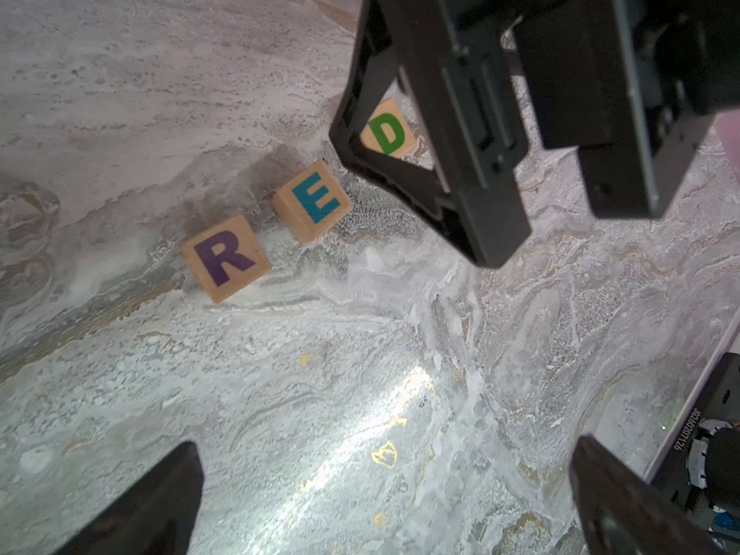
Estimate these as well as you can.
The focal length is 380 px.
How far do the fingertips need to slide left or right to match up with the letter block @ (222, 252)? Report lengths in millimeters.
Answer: left: 75 millimeters
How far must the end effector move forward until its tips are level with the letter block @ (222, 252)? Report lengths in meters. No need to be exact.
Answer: 0.09 meters
